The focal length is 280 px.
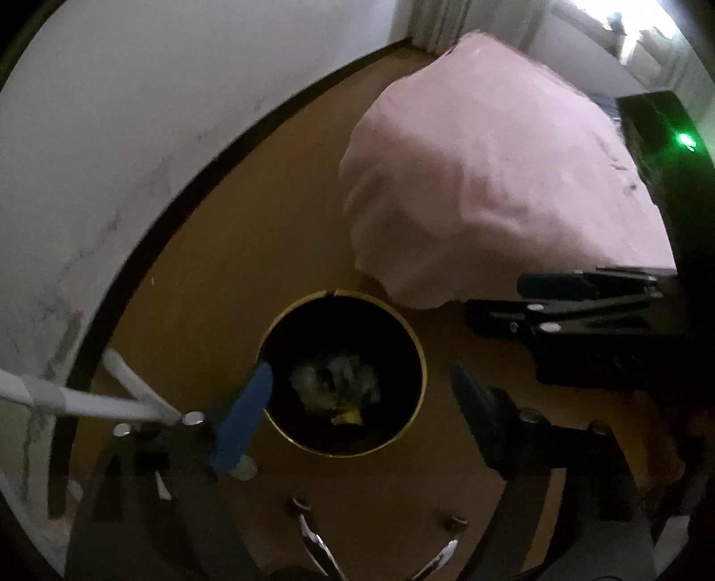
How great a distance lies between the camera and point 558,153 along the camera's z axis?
1.374ft

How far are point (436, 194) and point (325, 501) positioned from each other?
1.970 ft

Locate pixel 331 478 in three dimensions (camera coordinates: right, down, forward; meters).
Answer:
(-0.057, 0.393, 0.473)

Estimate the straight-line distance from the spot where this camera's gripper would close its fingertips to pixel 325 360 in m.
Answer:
0.384

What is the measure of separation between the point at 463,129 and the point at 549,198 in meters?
0.170

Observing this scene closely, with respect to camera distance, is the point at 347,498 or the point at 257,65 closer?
the point at 347,498

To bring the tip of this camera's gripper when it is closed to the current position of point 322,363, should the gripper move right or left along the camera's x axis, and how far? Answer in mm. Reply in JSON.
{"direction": "left", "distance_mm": 66}

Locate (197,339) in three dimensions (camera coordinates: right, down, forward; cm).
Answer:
(-38.8, 11.8, 57.3)

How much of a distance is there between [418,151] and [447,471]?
2.041 ft

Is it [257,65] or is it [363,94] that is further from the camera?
[363,94]

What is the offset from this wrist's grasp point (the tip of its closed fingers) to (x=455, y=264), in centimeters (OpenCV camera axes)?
(13.3, -7.0, 22.9)

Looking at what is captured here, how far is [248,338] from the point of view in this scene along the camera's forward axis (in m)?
0.592

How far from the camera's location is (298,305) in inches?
14.88

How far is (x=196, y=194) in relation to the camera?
0.709 metres

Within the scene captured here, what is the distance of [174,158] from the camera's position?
567 mm

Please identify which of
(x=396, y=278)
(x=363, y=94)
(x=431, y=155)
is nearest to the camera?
(x=431, y=155)

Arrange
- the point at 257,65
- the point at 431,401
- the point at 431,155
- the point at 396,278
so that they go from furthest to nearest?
1. the point at 257,65
2. the point at 431,401
3. the point at 396,278
4. the point at 431,155

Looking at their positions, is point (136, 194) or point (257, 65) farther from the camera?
point (257, 65)

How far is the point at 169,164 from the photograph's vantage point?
0.558m

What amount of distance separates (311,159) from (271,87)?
34.2 centimetres

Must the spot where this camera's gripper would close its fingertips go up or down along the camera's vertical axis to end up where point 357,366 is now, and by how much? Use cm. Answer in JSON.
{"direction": "down", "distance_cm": 10.8}

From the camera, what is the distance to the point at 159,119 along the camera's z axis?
44.0 cm

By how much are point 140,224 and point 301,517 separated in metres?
0.811

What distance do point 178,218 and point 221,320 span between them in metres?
0.366

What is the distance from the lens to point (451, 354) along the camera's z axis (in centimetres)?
60.5

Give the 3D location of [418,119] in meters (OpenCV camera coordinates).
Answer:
(0.087, -0.249, 0.340)

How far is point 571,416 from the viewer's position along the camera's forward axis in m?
0.531
